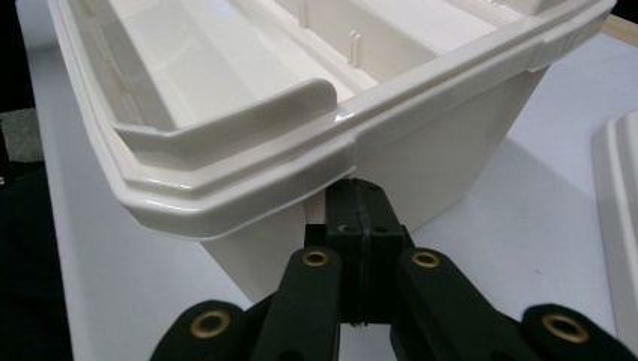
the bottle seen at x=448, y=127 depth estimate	no bottle visible
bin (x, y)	x=452, y=136
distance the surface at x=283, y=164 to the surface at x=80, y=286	195 millimetres
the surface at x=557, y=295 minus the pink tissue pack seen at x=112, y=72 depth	not in this picture
